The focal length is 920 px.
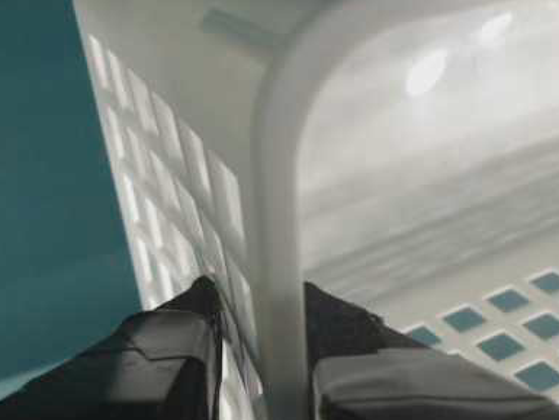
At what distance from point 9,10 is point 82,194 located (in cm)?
5.7

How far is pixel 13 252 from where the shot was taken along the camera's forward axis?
274 millimetres

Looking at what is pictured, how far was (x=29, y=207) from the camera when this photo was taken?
10.71 inches

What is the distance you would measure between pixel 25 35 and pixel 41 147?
32 mm

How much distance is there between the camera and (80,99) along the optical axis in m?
0.269

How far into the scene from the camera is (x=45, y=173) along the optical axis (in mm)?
271

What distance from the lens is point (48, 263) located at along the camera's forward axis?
280 mm

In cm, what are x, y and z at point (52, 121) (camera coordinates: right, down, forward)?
(-6.5, -2.5, 26.7)

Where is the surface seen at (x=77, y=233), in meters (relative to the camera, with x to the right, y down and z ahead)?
(-0.061, 0.007, 0.281)

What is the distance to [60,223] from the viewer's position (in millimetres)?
277

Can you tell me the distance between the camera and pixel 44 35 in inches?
10.13

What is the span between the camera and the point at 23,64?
0.257 metres

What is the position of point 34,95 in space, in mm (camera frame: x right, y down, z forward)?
(-69, -32, 262)

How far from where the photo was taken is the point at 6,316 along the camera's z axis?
27.9cm
